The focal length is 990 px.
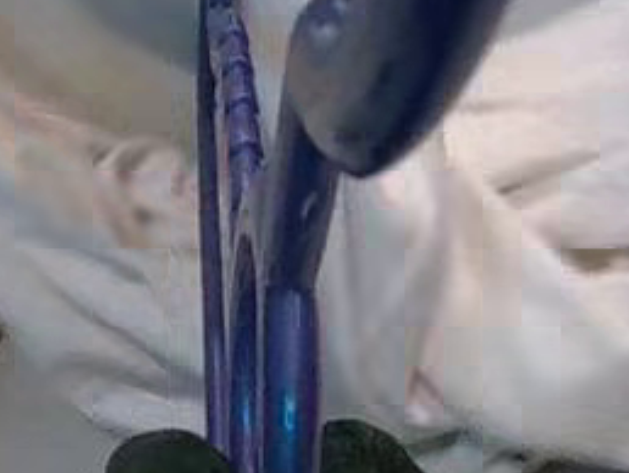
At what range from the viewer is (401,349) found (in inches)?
8.08

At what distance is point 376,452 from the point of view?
0.083 meters

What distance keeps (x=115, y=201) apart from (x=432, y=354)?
0.092 metres

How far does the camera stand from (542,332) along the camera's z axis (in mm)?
209

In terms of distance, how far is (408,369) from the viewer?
0.687 ft

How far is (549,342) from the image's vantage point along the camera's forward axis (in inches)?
8.25

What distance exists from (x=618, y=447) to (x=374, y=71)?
0.624ft

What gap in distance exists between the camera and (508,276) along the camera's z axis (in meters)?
0.209

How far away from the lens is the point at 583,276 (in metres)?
0.219

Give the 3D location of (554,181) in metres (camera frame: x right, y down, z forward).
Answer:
(0.055, -0.012, 0.244)

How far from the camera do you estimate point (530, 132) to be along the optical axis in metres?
0.254

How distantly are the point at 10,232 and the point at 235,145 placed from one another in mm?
143

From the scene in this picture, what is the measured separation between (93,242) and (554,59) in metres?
0.131

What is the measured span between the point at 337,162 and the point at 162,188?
19.5cm

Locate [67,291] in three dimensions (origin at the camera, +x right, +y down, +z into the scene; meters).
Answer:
(-0.065, 0.014, 0.254)

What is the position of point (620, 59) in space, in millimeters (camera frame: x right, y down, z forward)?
(76, -43, 268)

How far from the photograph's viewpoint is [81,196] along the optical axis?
0.250 metres
